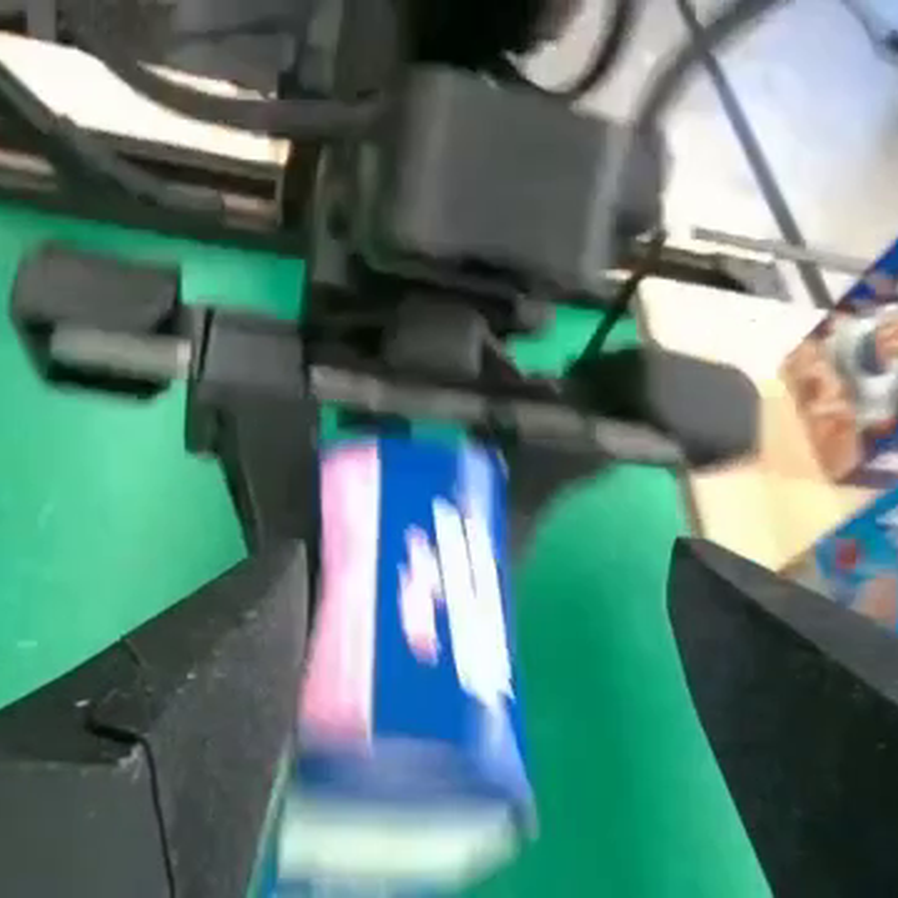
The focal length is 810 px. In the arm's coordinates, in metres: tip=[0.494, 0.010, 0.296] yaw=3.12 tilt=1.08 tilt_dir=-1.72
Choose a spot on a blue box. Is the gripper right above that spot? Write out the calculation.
Blue box: at (405, 814)
Spot straight below the gripper: (447, 676)
Error right in the picture ≈ -0.002 m
Error up in the picture ≈ -0.016 m
Picture right, in the arm's axes = (cos(yaw), sin(yaw)) = (cos(3.12), sin(3.12)) = (-1.000, 0.022)
Picture up, in the arm's axes = (-sin(yaw), cos(yaw)) = (-0.022, -1.000)
Move = error right × picture right + error up × picture up = -0.002 × (-1.000, 0.022) + (-0.016) × (-0.022, -1.000) = (0.002, 0.016) m
Target = tip + move = (0.494, 0.010) + (0.002, 0.016) = (0.496, 0.026) m
Distance to move = √(0.002² + 0.016²) = 0.016 m
Lined up (within 0.02 m)? 0.016 < 0.02, so yes
